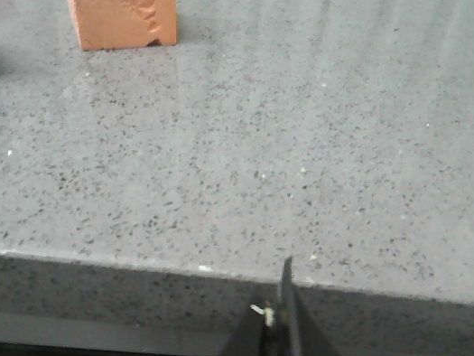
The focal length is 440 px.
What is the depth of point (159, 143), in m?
0.221
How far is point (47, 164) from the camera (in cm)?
20.0
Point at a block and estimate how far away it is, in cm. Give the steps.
Position in the image: (108, 23)
Opposite edges: (74, 24), (175, 24)
Apparent size = 175 - 74 = 101 px
Actual size ~ 6.3 cm
Depth = focal length * actual size / apparent size = 440 * 6.3 / 101 = 27.4 cm
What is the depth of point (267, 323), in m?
0.097
